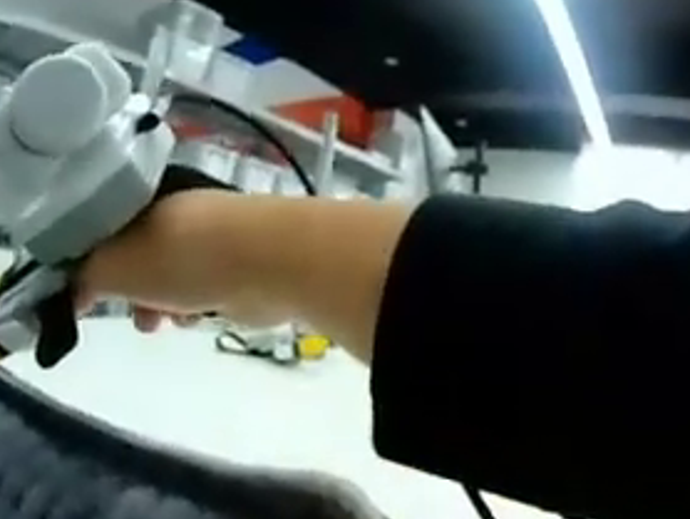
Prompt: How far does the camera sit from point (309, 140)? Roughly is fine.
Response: Depth: 3.5 m.

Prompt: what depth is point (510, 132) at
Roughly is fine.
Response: Around 5.5 m.

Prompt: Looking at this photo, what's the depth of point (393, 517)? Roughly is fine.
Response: Close to 0.3 m.

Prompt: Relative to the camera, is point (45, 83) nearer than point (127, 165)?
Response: Yes.

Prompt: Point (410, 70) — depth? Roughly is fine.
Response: 4.4 m, roughly.

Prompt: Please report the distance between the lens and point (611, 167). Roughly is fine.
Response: It's about 5.3 m away.

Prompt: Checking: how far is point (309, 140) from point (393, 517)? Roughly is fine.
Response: Roughly 3.4 m.

